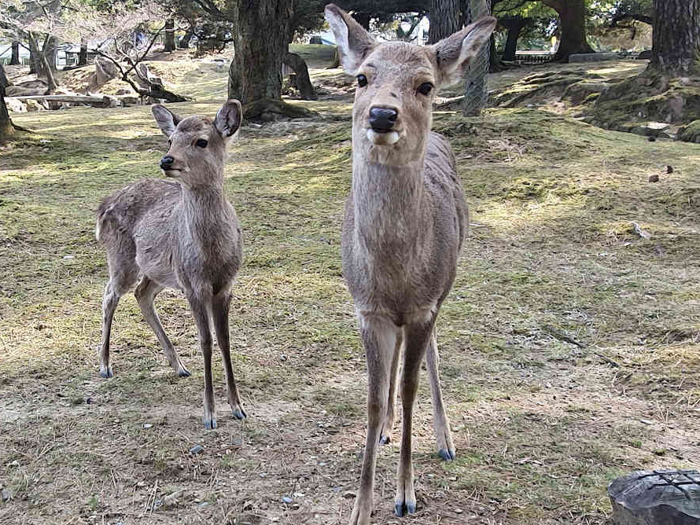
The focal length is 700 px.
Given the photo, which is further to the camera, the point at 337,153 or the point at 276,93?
the point at 276,93

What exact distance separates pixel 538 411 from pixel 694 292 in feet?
6.82

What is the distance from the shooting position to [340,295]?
17.6ft

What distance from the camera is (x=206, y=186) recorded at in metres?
3.77

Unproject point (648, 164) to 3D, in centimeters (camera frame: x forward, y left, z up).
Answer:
(799, -337, 111)

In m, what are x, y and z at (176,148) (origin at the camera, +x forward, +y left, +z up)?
(3.69, 0.91, 0.60)

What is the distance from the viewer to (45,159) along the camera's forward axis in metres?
9.79

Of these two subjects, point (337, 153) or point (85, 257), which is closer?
point (85, 257)

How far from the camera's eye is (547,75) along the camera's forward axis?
1514cm

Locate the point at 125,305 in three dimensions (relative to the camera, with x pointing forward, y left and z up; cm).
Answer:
(529, 170, -32)

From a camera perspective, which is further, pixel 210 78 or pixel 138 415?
pixel 210 78

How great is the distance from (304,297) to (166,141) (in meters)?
6.77

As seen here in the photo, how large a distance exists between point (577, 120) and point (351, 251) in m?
8.26

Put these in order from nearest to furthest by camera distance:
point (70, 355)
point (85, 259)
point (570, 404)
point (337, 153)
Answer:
1. point (570, 404)
2. point (70, 355)
3. point (85, 259)
4. point (337, 153)

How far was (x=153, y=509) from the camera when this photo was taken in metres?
2.96

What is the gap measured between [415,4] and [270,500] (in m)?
19.8

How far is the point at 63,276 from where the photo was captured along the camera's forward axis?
5.72m

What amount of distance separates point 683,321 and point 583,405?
134cm

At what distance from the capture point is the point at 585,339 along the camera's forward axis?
14.9 feet

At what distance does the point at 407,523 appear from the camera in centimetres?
283

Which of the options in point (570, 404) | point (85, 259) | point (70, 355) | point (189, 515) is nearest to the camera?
point (189, 515)

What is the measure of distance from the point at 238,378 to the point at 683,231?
4.29m

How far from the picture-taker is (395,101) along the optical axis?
241 centimetres
